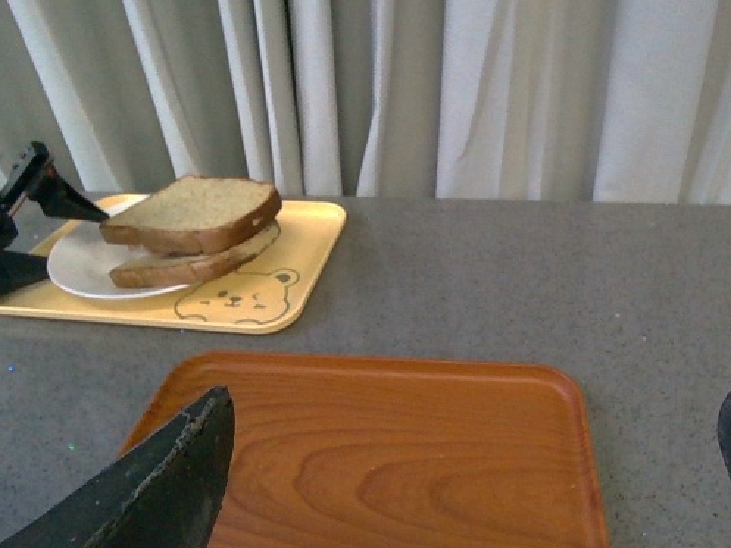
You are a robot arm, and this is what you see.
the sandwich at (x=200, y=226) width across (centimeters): 15
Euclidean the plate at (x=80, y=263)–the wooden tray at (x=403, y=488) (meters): 0.40
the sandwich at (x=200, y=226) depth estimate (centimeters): 51
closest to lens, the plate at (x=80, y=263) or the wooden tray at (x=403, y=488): wooden tray
